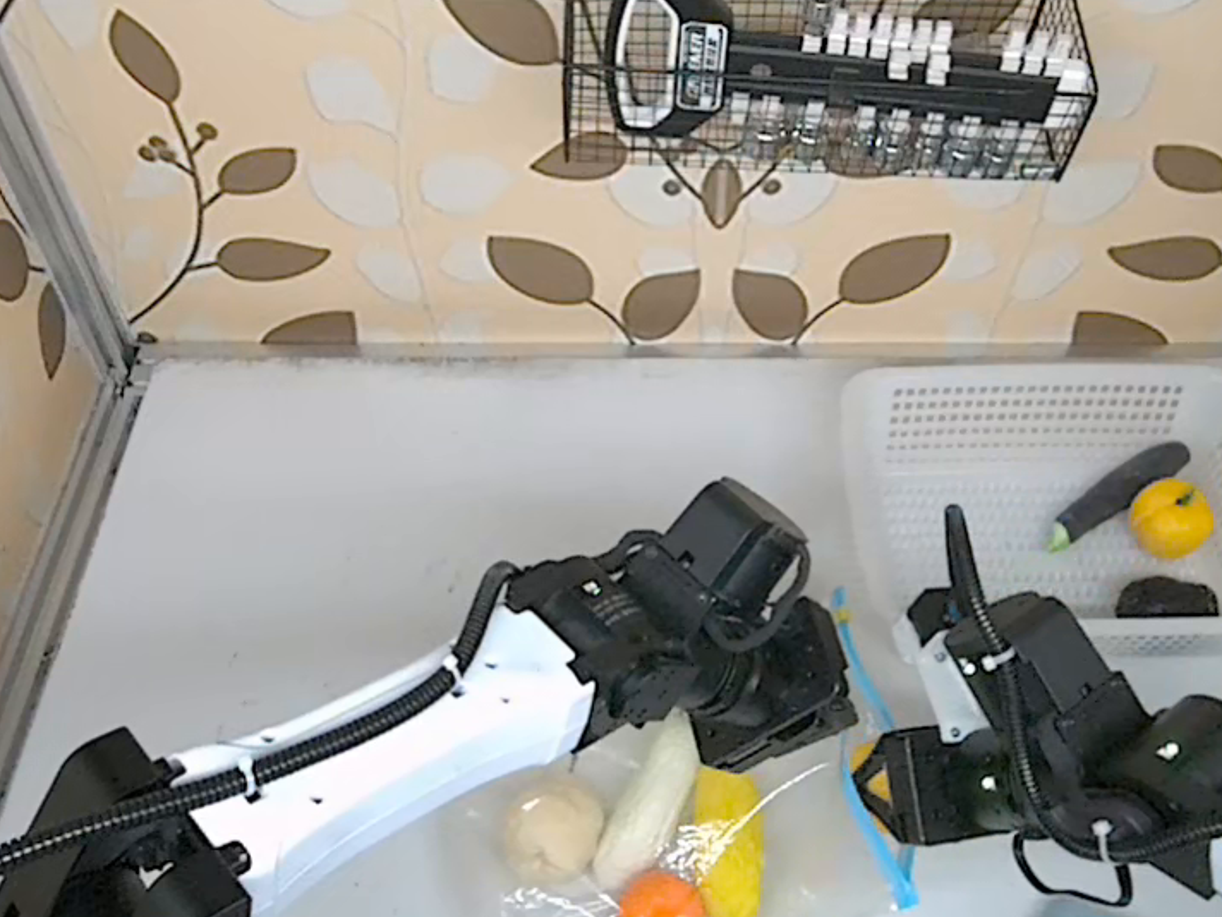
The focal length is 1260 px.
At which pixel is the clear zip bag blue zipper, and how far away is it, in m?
(641, 862), 0.878 m
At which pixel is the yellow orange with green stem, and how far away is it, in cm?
(1173, 519), 102.5 cm
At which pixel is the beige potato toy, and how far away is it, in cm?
(555, 833), 87.1 cm
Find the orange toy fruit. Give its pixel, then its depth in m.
(665, 914), 0.836 m
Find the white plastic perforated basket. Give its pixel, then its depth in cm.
(1066, 485), 112.0 cm
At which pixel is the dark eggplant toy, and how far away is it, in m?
(1143, 596), 0.992 m
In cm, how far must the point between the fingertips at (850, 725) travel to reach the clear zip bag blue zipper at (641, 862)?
19.1
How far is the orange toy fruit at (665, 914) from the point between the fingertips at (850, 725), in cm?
18.0
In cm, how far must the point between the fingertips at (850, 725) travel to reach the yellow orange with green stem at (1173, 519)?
39.7
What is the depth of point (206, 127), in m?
1.076
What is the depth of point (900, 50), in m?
0.834
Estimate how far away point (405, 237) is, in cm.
116.2
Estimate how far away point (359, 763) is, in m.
0.494
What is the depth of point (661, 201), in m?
1.134
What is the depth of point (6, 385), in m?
1.089
